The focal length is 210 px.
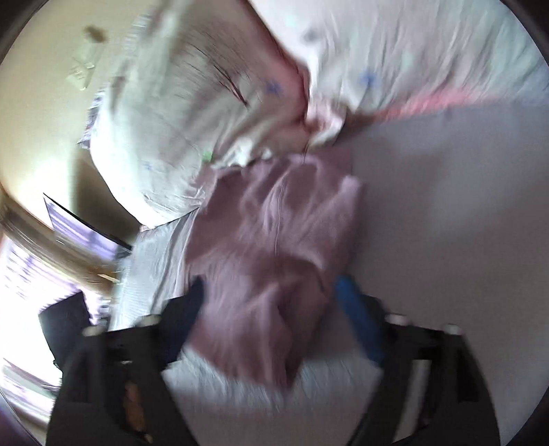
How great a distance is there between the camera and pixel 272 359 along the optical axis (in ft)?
0.417

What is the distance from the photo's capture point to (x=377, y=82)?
17.1 centimetres

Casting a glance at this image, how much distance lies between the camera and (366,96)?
193 millimetres

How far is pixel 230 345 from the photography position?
15.2 centimetres

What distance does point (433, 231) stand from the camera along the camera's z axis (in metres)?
0.142

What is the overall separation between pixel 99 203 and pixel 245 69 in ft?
3.013

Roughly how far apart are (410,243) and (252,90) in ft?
0.819

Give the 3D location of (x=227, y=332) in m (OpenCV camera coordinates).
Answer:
(-0.039, 0.093, 0.160)

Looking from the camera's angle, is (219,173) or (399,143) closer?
(399,143)

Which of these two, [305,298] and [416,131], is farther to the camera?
[416,131]

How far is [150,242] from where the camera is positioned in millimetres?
514

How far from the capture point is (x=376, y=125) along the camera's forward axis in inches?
9.23

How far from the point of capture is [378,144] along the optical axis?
218 mm

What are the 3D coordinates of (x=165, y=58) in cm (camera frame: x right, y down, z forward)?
(-14.4, -21.9, 18.9)

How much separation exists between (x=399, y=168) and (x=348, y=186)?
6.3 centimetres

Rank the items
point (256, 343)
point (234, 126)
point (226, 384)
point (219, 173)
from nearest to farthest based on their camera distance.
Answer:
point (256, 343)
point (226, 384)
point (234, 126)
point (219, 173)

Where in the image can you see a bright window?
(22, 275)

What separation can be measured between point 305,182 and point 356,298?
0.163m
